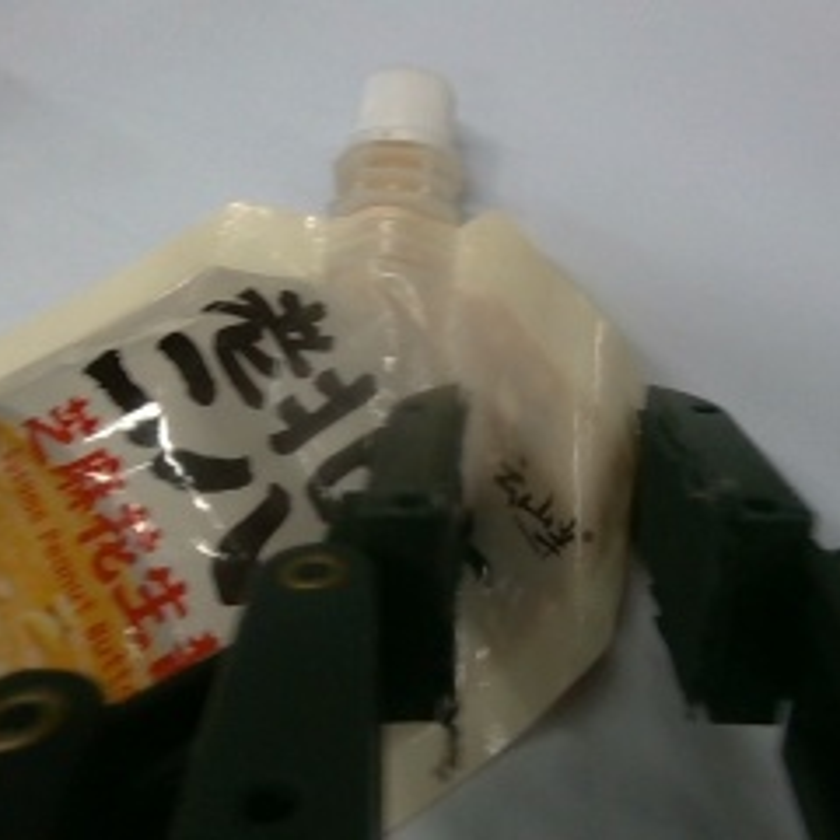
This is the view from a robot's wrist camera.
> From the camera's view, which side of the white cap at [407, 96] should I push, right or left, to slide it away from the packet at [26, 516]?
Left.
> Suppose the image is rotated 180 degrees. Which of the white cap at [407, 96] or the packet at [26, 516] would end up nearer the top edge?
The packet.
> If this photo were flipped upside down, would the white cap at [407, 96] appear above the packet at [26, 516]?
No.
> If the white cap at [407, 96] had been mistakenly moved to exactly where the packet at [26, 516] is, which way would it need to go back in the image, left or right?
Right.
